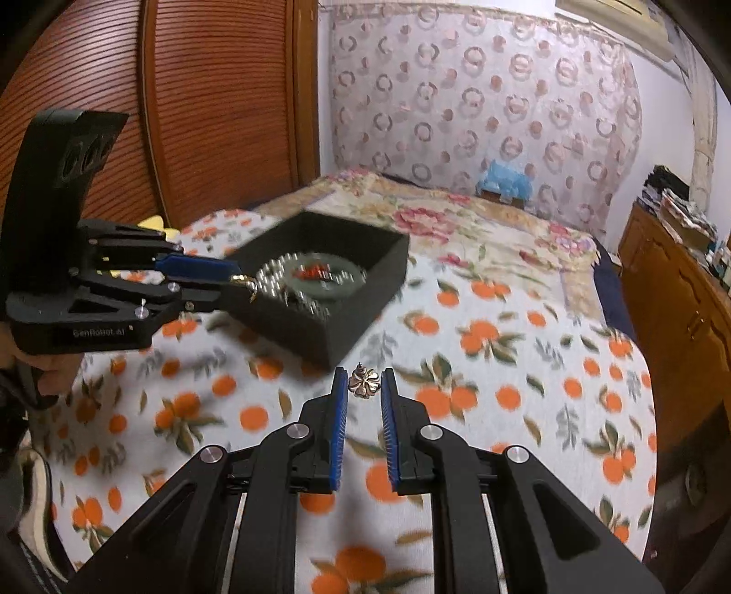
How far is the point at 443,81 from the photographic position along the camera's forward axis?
1386 mm

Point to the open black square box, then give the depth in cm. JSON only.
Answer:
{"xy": [347, 315], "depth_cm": 18.8}

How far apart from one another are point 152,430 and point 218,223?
1.155 ft

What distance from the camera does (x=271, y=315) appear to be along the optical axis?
19.6cm

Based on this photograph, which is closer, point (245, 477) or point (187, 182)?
point (245, 477)

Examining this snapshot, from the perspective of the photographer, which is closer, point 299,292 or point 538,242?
point 299,292

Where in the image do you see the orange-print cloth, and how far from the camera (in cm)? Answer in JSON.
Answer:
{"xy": [526, 365], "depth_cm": 20.1}

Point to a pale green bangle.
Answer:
[338, 279]

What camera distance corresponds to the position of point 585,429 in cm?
15.1

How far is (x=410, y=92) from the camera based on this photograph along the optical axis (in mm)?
1535

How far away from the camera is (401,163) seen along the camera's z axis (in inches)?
75.52

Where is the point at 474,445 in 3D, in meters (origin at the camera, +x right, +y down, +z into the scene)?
(0.071, 0.089, 0.157)

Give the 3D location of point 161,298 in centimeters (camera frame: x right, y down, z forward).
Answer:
(-9.6, -0.5, 10.8)

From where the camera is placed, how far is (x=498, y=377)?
196 mm

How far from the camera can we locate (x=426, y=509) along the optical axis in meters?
0.129

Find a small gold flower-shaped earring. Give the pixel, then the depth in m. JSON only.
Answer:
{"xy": [362, 382], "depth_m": 0.121}

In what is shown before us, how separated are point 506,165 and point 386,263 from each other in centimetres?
192.3

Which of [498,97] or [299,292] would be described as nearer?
[299,292]

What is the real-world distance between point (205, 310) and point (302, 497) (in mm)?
120

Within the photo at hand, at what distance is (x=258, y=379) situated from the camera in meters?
0.198

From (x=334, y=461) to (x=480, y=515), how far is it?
42 mm
